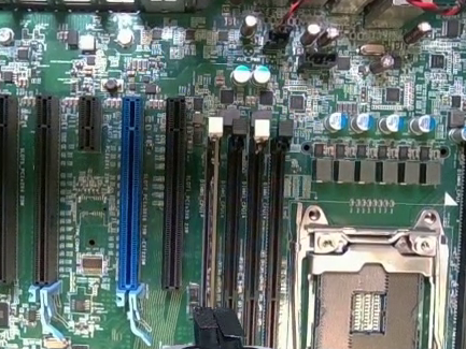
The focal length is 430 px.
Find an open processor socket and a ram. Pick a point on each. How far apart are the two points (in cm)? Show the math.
Open processor socket: pixel (370, 300), depth ~ 20.5 cm
Ram: pixel (211, 219), depth ~ 20.6 cm
Difference across the image ~ 8.7 cm
Depth difference = 20.6 - 20.5 = 0.1 cm
Straight-line distance = sqrt(difference across the image**2 + depth difference**2) = sqrt(8.7**2 + 0.1**2) = 8.7 cm
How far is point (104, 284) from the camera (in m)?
0.210
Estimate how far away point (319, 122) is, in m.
0.205
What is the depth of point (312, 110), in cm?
20.4
